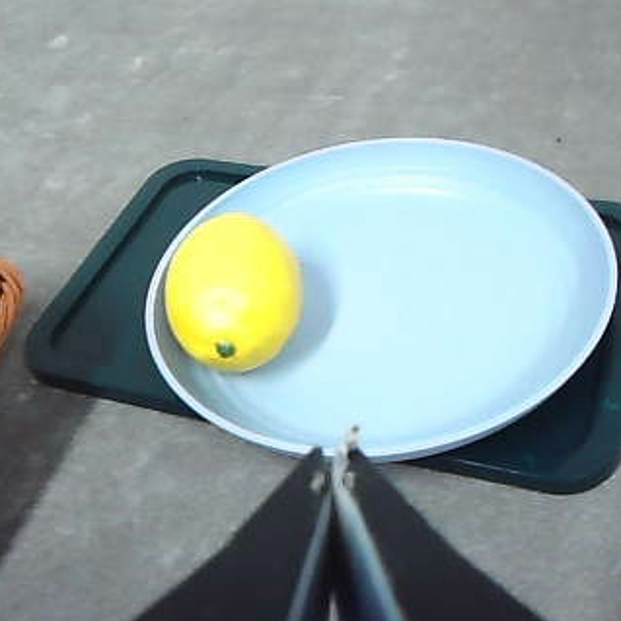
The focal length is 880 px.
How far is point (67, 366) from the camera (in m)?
0.393
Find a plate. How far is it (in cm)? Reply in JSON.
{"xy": [460, 269], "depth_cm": 39.5}
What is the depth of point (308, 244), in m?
0.421
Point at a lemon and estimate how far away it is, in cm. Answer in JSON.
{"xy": [234, 275], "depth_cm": 34.4}
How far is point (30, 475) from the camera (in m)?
0.364
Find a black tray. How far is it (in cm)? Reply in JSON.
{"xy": [88, 341], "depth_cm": 40.9}
